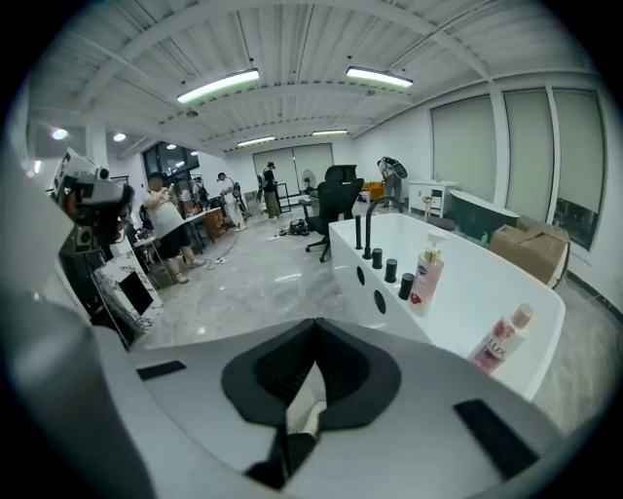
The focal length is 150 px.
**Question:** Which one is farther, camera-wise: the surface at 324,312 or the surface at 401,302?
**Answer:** surface at 324,312

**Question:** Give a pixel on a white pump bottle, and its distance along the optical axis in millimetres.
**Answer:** 422,276, 312 millimetres

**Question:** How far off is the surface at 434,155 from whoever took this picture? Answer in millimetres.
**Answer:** 2387

